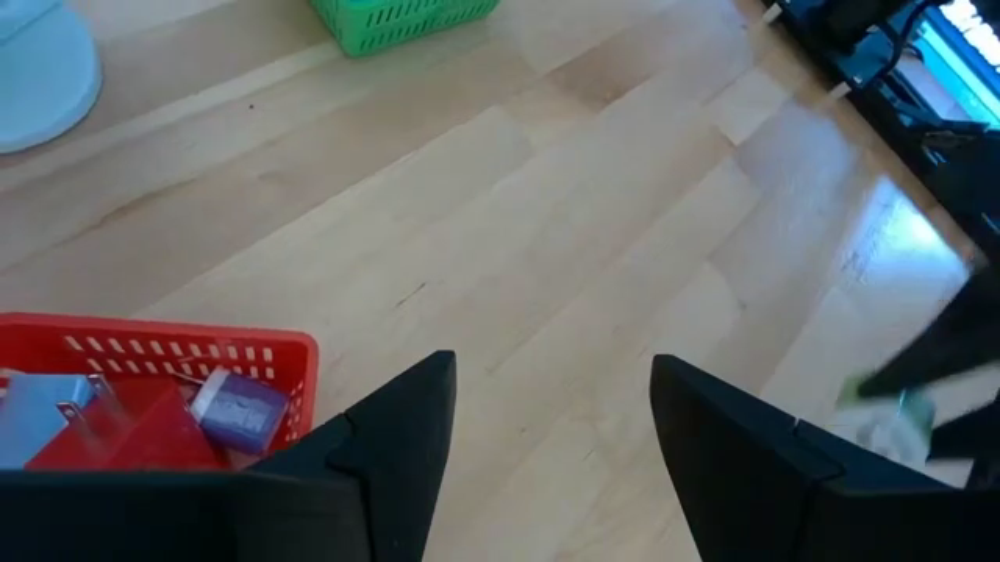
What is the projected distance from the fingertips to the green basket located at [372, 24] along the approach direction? approximately 247 mm
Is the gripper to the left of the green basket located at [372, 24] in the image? no
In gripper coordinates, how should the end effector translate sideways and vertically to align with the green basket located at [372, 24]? 92 mm left, 101 mm up
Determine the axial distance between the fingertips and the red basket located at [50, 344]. approximately 73 mm
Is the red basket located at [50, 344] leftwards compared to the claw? yes
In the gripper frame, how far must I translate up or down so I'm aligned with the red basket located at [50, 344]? 29 mm down
